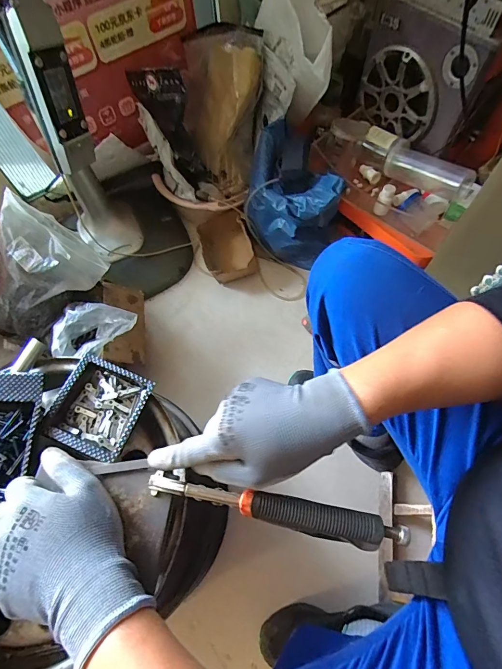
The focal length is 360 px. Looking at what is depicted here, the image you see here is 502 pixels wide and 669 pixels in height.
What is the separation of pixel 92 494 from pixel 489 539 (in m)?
0.303

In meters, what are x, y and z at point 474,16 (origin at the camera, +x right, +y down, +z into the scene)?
(0.362, -0.514, 0.596)

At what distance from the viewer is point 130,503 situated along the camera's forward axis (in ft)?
1.013

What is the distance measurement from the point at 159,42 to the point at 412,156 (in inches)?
26.38

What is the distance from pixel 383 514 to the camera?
702 mm

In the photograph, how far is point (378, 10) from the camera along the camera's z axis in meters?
0.771

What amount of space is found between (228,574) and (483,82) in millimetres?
1038

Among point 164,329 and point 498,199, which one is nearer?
point 498,199

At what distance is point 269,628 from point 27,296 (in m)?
0.749

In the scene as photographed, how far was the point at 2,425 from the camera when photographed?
43.4 centimetres

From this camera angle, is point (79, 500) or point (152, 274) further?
point (152, 274)

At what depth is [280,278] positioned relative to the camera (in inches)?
38.17

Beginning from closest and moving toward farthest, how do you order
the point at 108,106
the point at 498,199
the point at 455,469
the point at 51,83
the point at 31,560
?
the point at 31,560 → the point at 455,469 → the point at 498,199 → the point at 51,83 → the point at 108,106

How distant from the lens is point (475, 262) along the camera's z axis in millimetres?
663

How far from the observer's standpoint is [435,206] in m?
0.777

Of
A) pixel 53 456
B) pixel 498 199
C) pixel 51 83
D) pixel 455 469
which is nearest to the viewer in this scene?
pixel 53 456

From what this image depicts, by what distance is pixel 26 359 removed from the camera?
1.624ft

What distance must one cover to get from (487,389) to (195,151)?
2.966ft

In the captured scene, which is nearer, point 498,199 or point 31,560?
point 31,560

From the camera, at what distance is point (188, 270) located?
0.989 m

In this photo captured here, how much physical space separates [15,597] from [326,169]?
2.984ft

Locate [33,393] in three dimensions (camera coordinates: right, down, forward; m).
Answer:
(-0.269, 0.074, 0.441)

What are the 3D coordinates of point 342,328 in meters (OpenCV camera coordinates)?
(0.104, -0.006, 0.407)
